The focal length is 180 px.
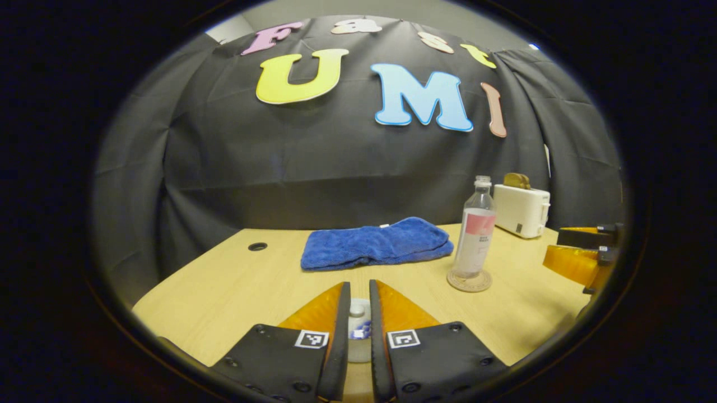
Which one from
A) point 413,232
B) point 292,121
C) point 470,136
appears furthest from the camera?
point 470,136

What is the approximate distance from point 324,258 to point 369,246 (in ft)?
0.34

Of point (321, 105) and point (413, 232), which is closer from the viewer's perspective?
point (413, 232)

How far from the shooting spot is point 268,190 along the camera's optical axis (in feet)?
1.75

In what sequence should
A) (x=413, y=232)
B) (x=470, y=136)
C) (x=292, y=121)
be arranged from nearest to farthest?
(x=413, y=232)
(x=292, y=121)
(x=470, y=136)

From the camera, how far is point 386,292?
0.393 feet

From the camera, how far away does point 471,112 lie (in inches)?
20.75

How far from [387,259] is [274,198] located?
1.371ft

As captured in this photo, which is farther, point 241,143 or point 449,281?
point 241,143

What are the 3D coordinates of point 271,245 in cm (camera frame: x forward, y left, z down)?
(47.0, 25.6, 13.3)

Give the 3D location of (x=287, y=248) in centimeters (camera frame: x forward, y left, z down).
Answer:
(45.6, 19.8, 13.5)

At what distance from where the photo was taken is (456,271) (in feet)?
0.93

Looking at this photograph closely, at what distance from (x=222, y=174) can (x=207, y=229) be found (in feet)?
0.88

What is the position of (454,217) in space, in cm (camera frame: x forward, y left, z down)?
(61.8, -36.3, 5.2)

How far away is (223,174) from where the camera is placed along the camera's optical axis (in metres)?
0.49

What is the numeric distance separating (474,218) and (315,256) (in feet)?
1.03

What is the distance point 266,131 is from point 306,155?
0.17 m

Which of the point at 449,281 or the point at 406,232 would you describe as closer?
the point at 449,281

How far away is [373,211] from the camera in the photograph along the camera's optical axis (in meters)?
0.59

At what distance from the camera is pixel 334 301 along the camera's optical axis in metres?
0.11

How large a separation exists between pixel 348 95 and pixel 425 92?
11.43 inches

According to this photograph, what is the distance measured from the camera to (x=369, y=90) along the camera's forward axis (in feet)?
1.66

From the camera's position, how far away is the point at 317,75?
461 mm
